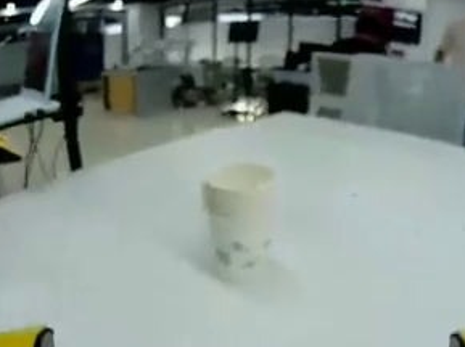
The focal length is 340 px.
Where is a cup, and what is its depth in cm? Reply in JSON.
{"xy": [250, 211], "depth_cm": 33.2}
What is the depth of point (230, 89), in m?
5.697
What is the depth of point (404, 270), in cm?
36.2
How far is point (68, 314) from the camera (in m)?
0.286
